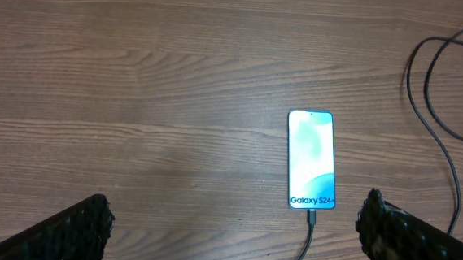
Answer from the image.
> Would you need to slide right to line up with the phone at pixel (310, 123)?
Yep.
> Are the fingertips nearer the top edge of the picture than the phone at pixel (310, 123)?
Nope.
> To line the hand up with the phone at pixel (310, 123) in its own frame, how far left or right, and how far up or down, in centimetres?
11.7 cm to the right / 13.3 cm down.
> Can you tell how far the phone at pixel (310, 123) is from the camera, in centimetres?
44.1 cm.
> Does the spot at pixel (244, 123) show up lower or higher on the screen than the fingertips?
Higher.
